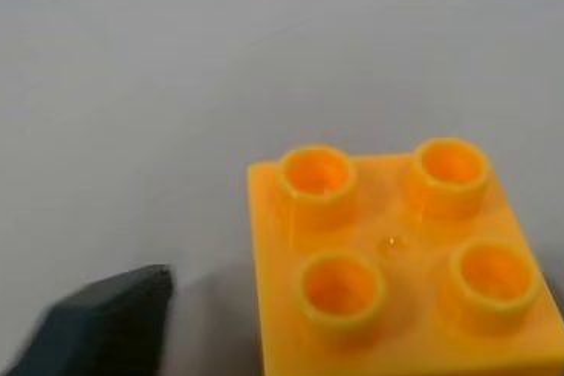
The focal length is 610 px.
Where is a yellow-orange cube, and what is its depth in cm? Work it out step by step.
Location: (402, 324)
Edges: (260, 331), (557, 306)
Span in pixels = √((557 - 260)² + (331 - 306)²) = 298 px
Actual span ≈ 3.6 cm
Depth = focal length · actual span / span in pixels = 610 · 3.6 / 298 = 7.4 cm
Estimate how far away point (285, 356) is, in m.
0.068
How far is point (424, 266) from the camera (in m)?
0.078
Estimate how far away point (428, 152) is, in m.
0.086
